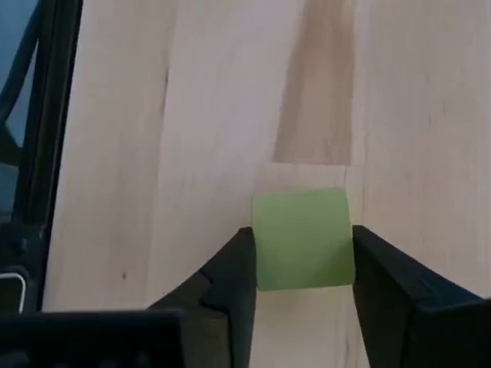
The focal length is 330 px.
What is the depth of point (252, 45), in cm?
13.9
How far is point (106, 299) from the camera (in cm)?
13.7
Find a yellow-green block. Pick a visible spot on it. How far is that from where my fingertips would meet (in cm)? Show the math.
Where the fingertips would meet: pixel (301, 241), depth: about 10.9 cm
Yellow-green block: pixel (300, 219), depth: about 10.0 cm
Ahead = object depth - fingertip depth = 10.0 - 10.9 = -0.9 cm
Right of the fingertips: about -0.1 cm
Down from the fingertips: about -0.8 cm
Total distance = sqrt(ahead^2 + right^2 + down^2) = sqrt((-0.9)^2 + (-0.1)^2 + (-0.8)^2) = 1.2 cm
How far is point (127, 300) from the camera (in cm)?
13.5
